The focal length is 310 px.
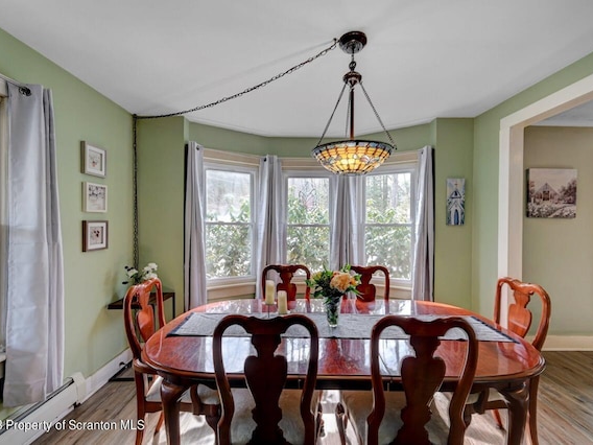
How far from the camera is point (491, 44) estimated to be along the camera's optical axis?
1.96 meters

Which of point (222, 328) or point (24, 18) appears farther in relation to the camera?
point (24, 18)

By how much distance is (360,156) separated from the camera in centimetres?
182

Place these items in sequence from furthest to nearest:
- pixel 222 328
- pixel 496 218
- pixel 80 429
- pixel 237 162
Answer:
1. pixel 237 162
2. pixel 496 218
3. pixel 80 429
4. pixel 222 328

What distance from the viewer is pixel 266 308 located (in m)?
2.29

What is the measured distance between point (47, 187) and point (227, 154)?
6.39 feet

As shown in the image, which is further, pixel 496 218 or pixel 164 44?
pixel 496 218

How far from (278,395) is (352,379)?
33 centimetres

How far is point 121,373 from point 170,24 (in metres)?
2.93

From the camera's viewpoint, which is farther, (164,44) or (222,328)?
(164,44)

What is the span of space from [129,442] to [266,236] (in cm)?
229

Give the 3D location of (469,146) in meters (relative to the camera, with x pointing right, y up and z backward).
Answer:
(1.89, 0.83, -3.33)

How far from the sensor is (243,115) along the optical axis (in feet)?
10.7

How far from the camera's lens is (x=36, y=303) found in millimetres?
1834

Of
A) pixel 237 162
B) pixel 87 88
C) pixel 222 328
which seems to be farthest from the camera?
pixel 237 162

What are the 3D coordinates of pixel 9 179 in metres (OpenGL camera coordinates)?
(-1.69, 0.26, -1.81)

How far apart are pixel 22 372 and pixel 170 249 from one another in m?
1.66

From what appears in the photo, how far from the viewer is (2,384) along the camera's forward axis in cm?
178

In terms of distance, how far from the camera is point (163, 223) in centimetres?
332

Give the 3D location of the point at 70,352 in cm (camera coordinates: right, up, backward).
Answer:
(-172, -99, -233)

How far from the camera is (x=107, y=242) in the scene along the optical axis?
109 inches

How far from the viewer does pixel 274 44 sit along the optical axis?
1964 mm

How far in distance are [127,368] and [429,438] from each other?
9.22ft
